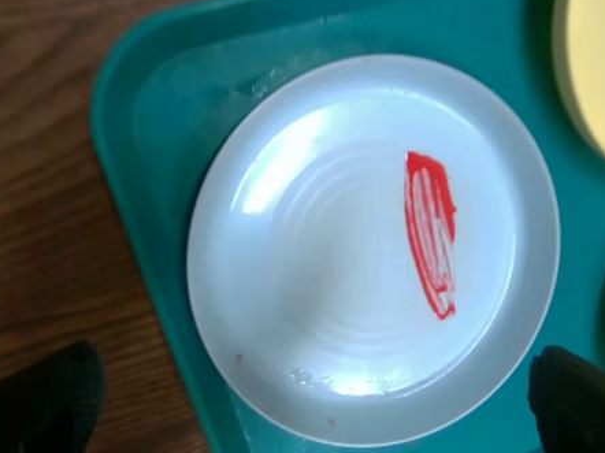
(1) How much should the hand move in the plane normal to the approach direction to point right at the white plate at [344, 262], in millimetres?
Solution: 14 right, 51 down
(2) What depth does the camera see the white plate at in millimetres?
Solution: 224
